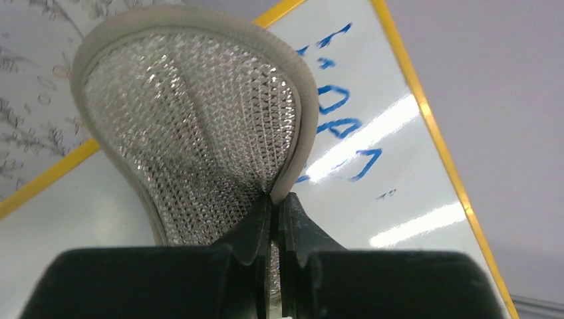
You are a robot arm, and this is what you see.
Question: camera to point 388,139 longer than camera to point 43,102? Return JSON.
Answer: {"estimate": false}

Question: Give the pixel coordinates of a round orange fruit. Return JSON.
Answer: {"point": null}

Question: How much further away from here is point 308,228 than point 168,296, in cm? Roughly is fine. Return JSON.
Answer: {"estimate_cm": 6}

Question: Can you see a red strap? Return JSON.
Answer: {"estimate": false}

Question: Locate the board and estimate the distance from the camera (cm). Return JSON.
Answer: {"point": [398, 199], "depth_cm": 17}

